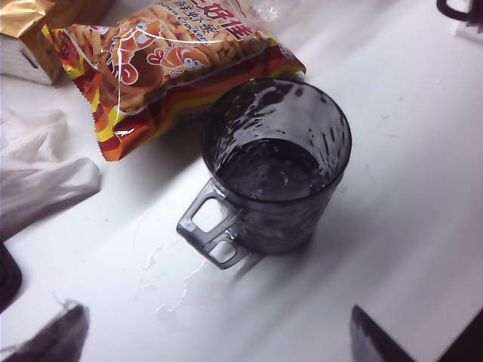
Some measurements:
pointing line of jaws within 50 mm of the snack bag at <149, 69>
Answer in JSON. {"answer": false}
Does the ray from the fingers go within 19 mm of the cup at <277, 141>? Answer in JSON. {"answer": false}
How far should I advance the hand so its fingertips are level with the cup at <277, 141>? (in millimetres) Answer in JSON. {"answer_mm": 156}
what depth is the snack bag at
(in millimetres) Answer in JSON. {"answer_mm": 236}
